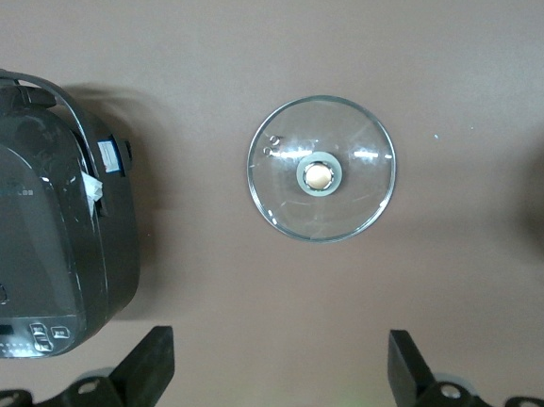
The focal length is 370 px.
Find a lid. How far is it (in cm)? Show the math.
Pixel: (321, 160)
Opposite edges: (248, 168), (395, 168)
Size in pixels = 395 - 248 = 147 px
True size ≈ 24.0 cm
Distance = focal length * true size / size in pixels = 370 * 24.0 / 147 = 60.4 cm
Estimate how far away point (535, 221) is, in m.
0.597
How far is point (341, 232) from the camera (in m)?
0.620
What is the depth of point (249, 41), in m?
0.561
